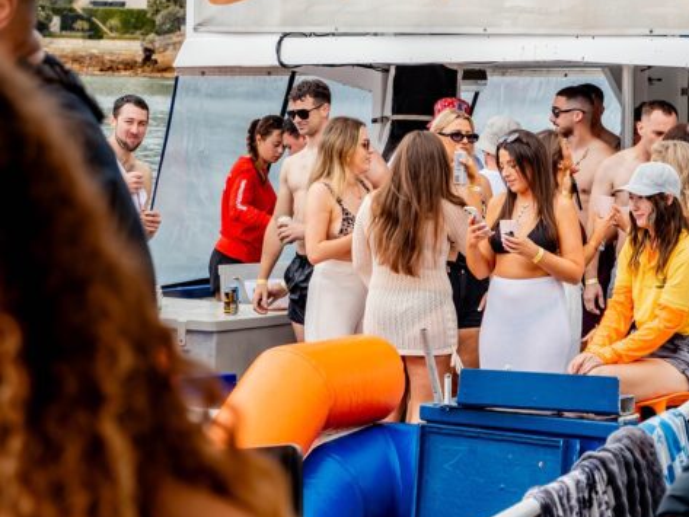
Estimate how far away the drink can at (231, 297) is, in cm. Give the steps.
Edge pixels: (232, 280), (233, 315)
Actual span ≈ 19.6 cm
Span in pixels = √((233 − 232)² + (315 − 280)²) = 35 px
Focal length ≈ 1700 px
Distance = focal length × actual span ÷ span in pixels = 1700 × 19.6 ÷ 35 = 952.0 cm
